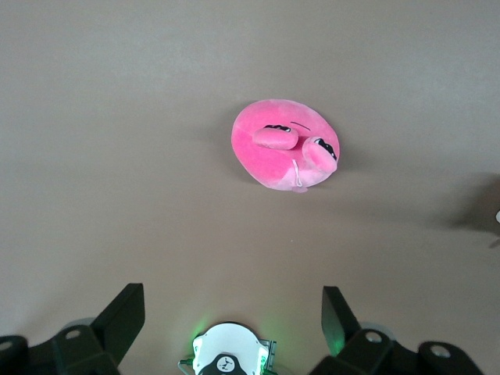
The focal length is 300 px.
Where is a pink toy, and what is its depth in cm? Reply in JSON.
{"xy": [285, 144], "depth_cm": 40.7}
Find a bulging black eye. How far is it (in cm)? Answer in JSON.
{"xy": [318, 141], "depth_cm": 42.5}
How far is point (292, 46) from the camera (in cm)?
53.2
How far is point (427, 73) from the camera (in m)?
0.524
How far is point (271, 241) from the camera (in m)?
0.645
